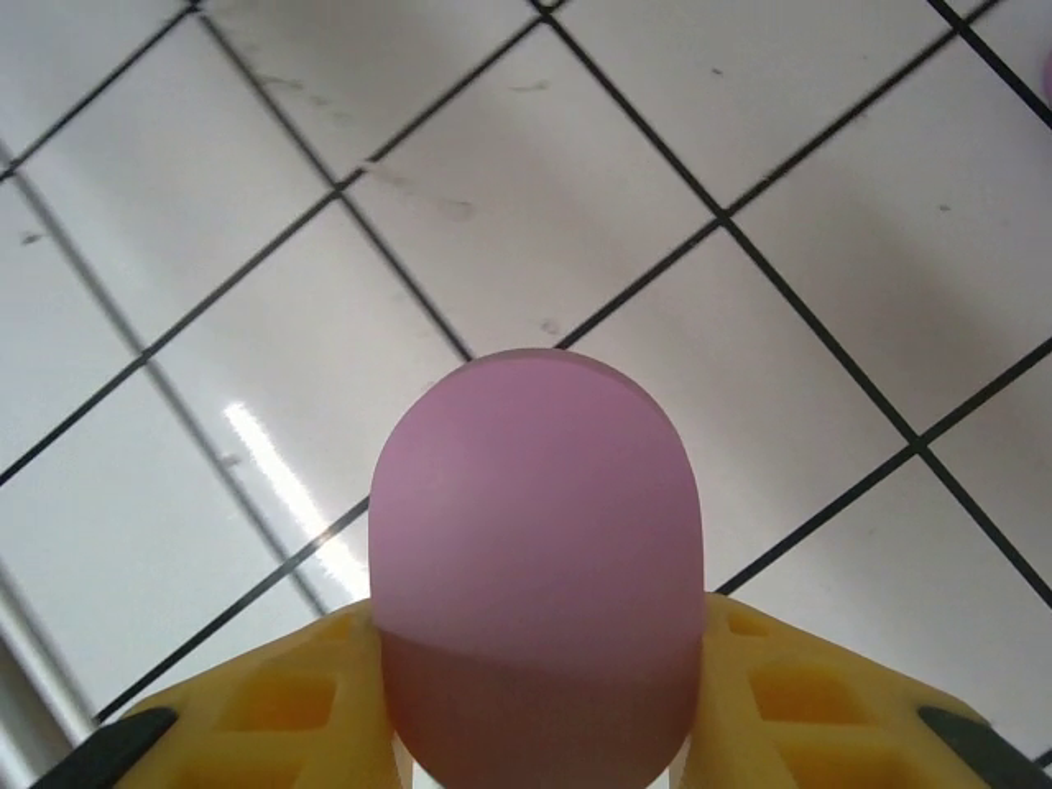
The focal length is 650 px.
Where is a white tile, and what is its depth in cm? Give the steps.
Position in the image: (911, 230)
Edge pixels: (851, 125), (1031, 345)
Size in pixels = √((1031 − 851)² + (345 − 125)²) = 284 px
Real size ≈ 9.3 cm
Distance from the camera = focal length × real size ÷ size in pixels = 650 × 9.3 ÷ 284 = 21.3 cm
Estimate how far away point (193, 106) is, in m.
0.253
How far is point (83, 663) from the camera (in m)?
0.249
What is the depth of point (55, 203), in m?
0.259
